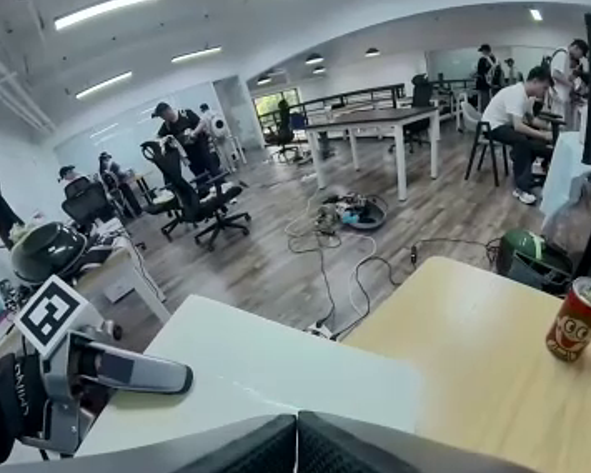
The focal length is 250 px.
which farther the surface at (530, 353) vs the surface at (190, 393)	surface at (530, 353)
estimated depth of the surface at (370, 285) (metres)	1.423
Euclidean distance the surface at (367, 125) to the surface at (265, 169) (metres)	3.073
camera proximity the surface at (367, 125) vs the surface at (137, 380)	surface at (137, 380)
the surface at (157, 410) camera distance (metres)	0.159
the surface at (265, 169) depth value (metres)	4.989
